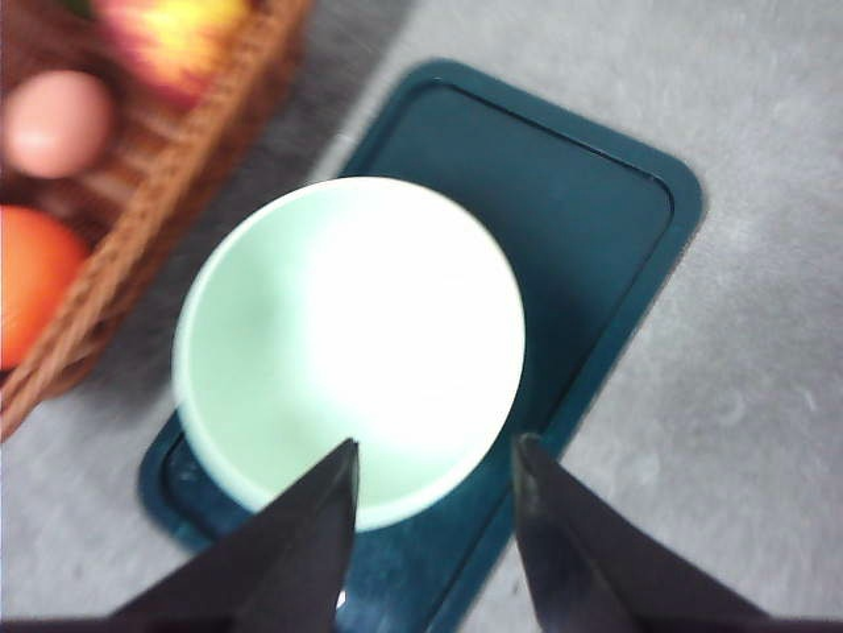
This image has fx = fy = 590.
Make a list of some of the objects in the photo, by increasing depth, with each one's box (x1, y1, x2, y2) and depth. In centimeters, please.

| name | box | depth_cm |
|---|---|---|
| brown wicker basket | [0, 0, 311, 440] | 25.5 |
| orange fruit | [0, 204, 88, 369] | 26.3 |
| red yellow apple | [94, 0, 252, 107] | 26.4 |
| light green bowl | [174, 178, 524, 530] | 27.2 |
| dark green tray | [141, 62, 702, 633] | 27.7 |
| brown egg | [3, 71, 115, 178] | 29.4 |

